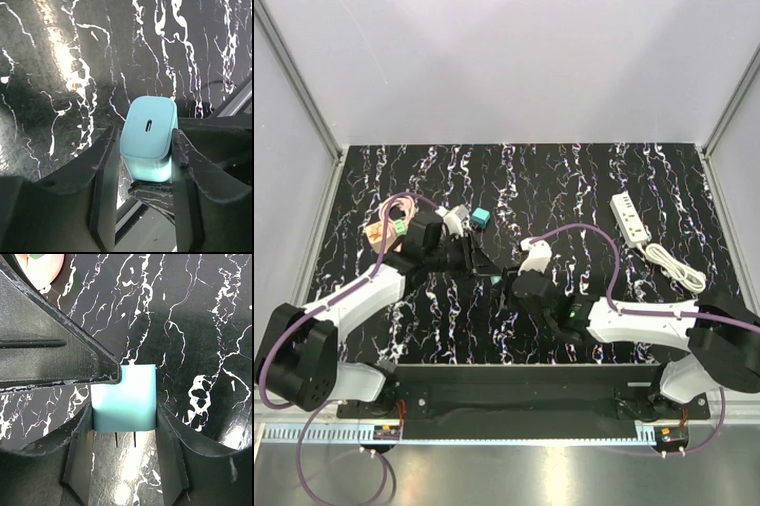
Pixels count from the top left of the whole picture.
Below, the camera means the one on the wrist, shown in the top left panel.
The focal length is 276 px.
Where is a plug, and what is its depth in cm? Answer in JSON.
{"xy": [149, 139], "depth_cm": 14.6}
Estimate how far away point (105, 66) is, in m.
0.28
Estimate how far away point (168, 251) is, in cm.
42.9
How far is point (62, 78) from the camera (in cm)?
24.1
